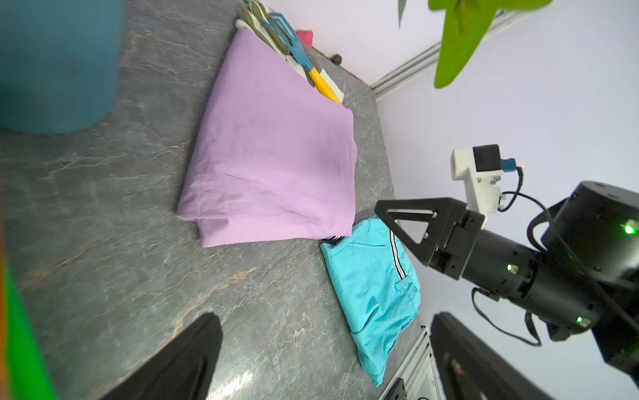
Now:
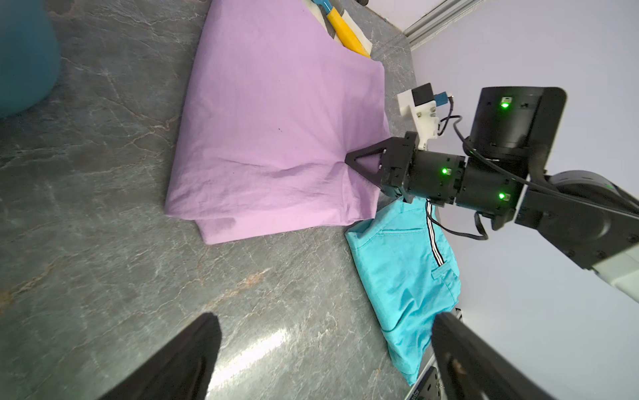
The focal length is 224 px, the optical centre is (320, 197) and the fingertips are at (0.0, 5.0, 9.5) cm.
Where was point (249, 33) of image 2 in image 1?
[248, 83]
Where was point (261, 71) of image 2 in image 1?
[257, 110]
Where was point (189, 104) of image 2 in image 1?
[200, 132]
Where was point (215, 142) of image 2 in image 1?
[216, 160]
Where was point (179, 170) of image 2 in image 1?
[189, 180]
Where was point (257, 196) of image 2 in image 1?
[247, 204]
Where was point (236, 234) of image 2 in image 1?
[227, 237]
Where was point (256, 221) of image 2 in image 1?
[245, 225]
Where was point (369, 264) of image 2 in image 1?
[340, 271]
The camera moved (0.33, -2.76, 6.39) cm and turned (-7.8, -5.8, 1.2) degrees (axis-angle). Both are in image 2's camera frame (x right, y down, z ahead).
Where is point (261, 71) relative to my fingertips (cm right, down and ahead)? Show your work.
Same point in image 1: (257, 110)
Lens distortion: small, but non-square pixels can throw off triangulation
Depth ≈ 23.8 cm
Right of the camera ≈ -6.3 cm
Down from the camera ≈ -12.5 cm
Offset = (right, down, depth) - fingertips = (-6.3, -12.5, 23.8) - (0.0, 5.0, 9.5) = (-6.3, -17.5, 14.3) cm
Between the fingers? no
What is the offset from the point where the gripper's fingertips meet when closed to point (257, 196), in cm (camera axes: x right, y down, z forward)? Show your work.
Same point in image 1: (247, 204)
Lens distortion: small
Without the rotation = (247, 204) rotated by (7.8, 5.8, -1.2) degrees = (271, 175)
Disparity in y = 175 - 196 = -21 px
Pixels from centre = 175 - 197 = -22 px
Depth = (focal length × move down - pixels from centre × move ahead) / disparity = (224 × (-2.76) - (-22) × 6.39) / (-21) = (-618.24 - (-140.58)) / (-21) = -477.66 / (-21) = 22.7 cm
Right of the camera = (x - centre x) × depth / focal length = (257 - 320) × 22.7 / 224 = -6.4 cm
Down from the camera = (y - centre y) × depth / focal length = (196 - 197) × 22.7 / 224 = -0.1 cm
Offset = (right, down, depth) - fingertips = (-6.4, -0.1, 22.7) - (0.0, 5.0, 9.5) = (-6.4, -5.1, 13.2) cm
Between the fingers? no
